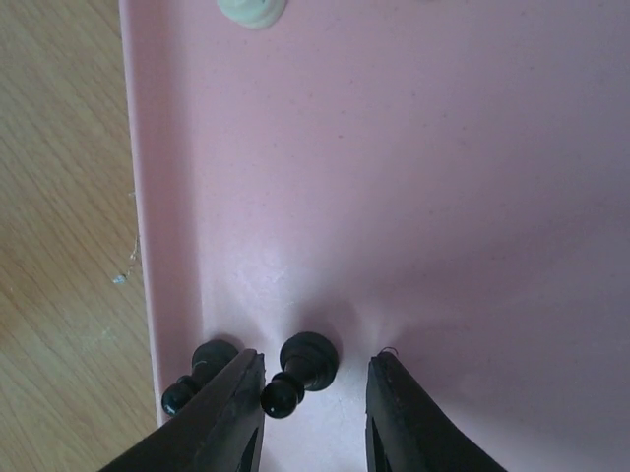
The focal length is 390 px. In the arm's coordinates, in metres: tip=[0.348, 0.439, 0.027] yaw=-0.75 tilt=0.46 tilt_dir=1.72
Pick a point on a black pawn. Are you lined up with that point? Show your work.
Black pawn: at (309, 358)
Spot straight below the gripper: (319, 371)
Error right in the image ≈ -0.003 m
Error up in the image ≈ 0.003 m
Image right, in the arm's axes = (cos(yaw), sin(yaw)) = (cos(-0.75), sin(-0.75)) = (0.732, -0.682)
Image up, in the arm's axes = (-sin(yaw), cos(yaw)) = (0.682, 0.732)
Move = error right · image right + error up · image up = -0.003 · (0.732, -0.682) + 0.003 · (0.682, 0.732) = (0.000, 0.004) m
New position = tip + move = (0.348, 0.439) + (0.000, 0.004) = (0.348, 0.443) m
Length of the move = √(0.000² + 0.004²) = 0.004 m
Lined up (within 0.02 m)? 0.004 < 0.02, so yes
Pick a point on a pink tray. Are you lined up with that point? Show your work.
Pink tray: at (377, 174)
Spot straight below the gripper: (319, 371)
Error right in the image ≈ 0.012 m
Error up in the image ≈ 0.048 m
Image right, in the arm's axes = (cos(yaw), sin(yaw)) = (cos(-0.75), sin(-0.75)) = (0.732, -0.682)
Image up, in the arm's axes = (-sin(yaw), cos(yaw)) = (0.682, 0.732)
Move = error right · image right + error up · image up = 0.012 · (0.732, -0.682) + 0.048 · (0.682, 0.732) = (0.042, 0.027) m
New position = tip + move = (0.348, 0.439) + (0.042, 0.027) = (0.390, 0.466) m
Length of the move = √(0.042² + 0.027²) = 0.050 m
Lined up (within 0.02 m)? 0.050 ≥ 0.02, so no
